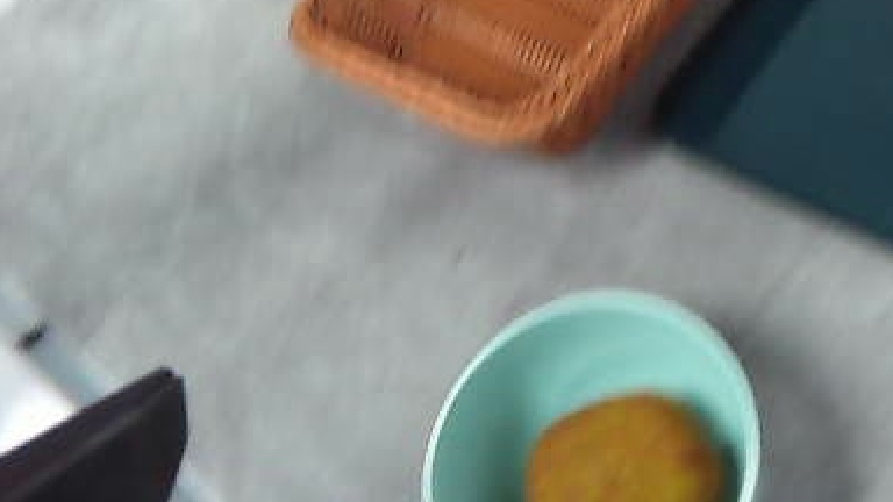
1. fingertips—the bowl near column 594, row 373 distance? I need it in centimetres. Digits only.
29.5
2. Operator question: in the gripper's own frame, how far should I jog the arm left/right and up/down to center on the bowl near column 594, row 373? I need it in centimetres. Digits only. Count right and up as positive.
[0.9, -16.0]
